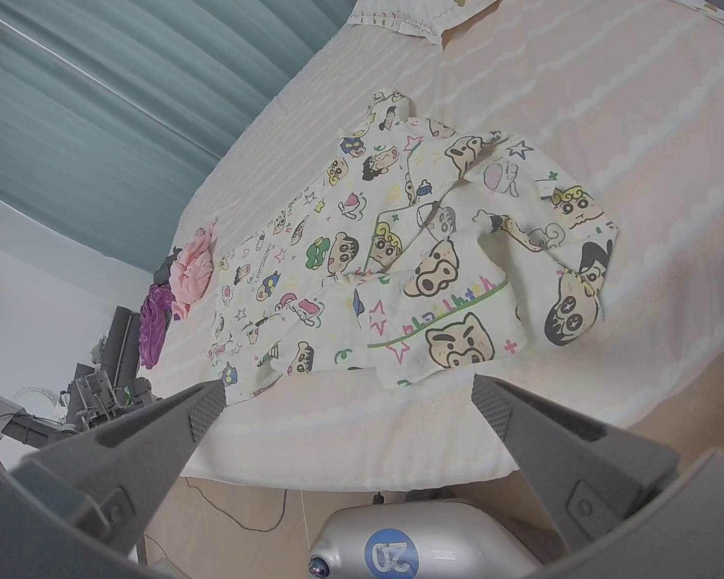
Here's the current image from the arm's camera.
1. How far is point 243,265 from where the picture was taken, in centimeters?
51.3 centimeters
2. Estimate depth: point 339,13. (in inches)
37.3 inches
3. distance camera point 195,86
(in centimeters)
106.4 centimeters
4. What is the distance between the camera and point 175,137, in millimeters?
1275 millimeters
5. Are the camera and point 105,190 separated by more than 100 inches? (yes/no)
no
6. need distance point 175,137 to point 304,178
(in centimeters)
154.9 centimeters
